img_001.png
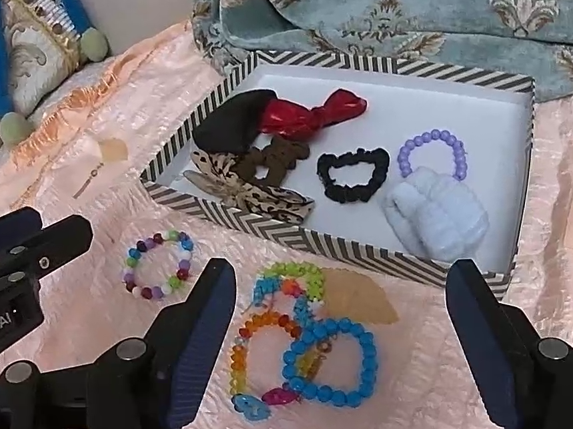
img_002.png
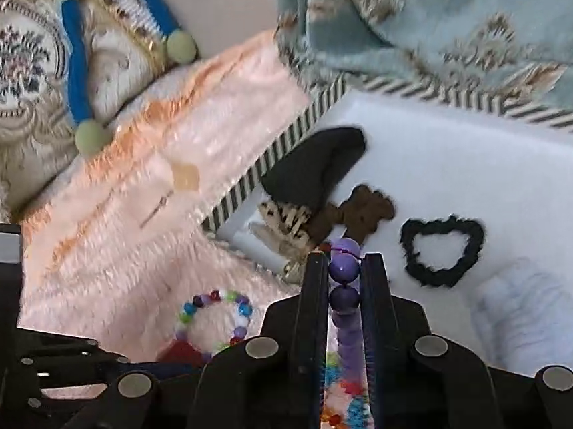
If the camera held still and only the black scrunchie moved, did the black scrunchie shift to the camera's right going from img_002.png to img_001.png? no
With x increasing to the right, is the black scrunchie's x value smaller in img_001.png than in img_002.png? yes
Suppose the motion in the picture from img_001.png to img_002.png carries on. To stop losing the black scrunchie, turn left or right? right
